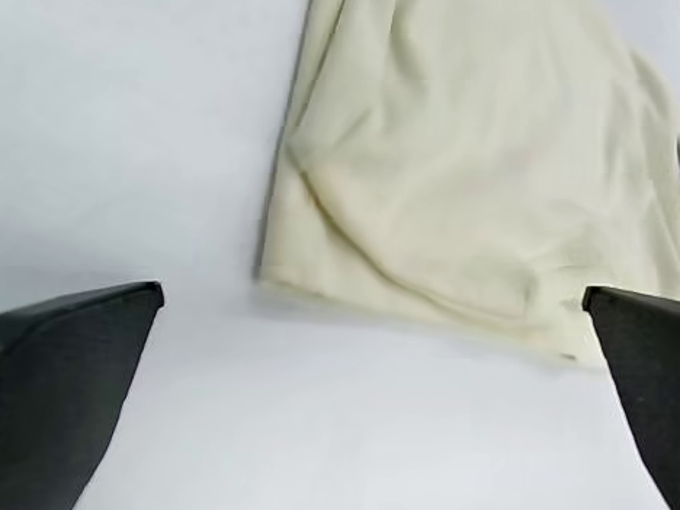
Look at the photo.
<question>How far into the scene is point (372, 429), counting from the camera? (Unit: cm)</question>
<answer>About 15.4cm.</answer>
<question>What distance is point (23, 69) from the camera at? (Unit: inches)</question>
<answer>About 4.3in.</answer>
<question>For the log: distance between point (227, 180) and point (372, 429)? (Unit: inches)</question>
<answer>About 3.8in.</answer>
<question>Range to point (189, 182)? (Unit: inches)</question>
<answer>About 5.1in.</answer>
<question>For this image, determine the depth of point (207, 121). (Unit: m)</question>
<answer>About 0.135m.</answer>
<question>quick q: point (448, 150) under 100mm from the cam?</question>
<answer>No.</answer>
